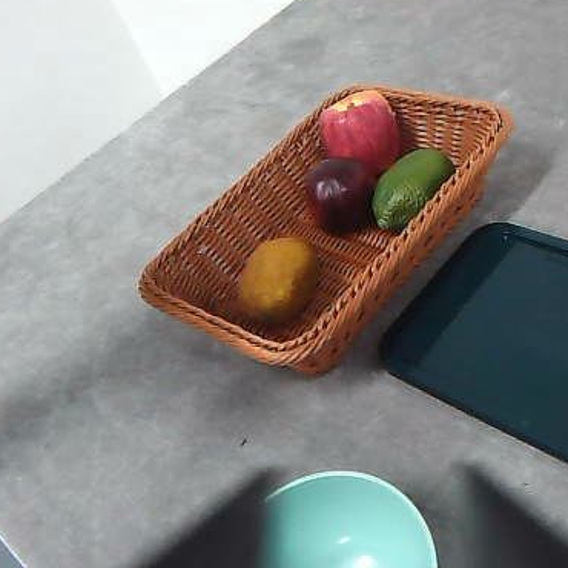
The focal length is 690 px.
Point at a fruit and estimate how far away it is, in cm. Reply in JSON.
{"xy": [419, 172], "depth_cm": 54.0}
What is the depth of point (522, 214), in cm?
56.5
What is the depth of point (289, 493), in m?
0.385
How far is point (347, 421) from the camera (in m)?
0.476
